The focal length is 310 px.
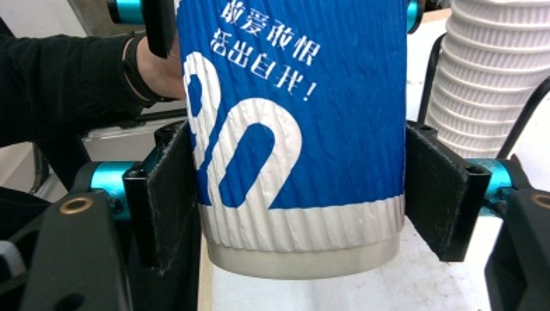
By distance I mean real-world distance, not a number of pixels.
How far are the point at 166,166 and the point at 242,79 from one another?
0.030 metres

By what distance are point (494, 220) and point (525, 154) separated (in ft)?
0.329

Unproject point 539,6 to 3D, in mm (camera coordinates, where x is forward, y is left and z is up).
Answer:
(180, -154, 87)

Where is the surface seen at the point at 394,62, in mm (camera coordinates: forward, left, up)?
(80, -31, 24)

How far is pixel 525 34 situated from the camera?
191 mm

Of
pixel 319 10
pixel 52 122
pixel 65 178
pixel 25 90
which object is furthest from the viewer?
pixel 65 178

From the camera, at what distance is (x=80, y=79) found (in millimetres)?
282

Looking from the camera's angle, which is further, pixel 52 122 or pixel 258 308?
pixel 52 122

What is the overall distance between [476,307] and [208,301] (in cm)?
20.2

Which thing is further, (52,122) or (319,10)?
(52,122)

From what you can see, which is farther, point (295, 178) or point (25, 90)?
point (25, 90)

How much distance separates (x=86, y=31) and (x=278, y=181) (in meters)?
2.798

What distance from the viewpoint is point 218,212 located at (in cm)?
8.5

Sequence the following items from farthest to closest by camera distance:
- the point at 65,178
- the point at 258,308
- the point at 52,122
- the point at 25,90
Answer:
the point at 65,178 > the point at 52,122 > the point at 25,90 > the point at 258,308

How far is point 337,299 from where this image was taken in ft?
0.779

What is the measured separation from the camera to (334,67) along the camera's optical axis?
0.074 meters

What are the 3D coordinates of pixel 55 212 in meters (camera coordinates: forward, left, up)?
(0.065, 0.048, -0.012)

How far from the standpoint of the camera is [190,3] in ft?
0.251

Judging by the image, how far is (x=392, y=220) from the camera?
0.087 m

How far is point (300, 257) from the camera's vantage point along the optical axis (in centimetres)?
8.1

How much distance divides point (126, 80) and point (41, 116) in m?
0.141

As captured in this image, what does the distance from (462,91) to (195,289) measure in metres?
0.271

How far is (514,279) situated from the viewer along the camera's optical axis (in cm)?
6.8
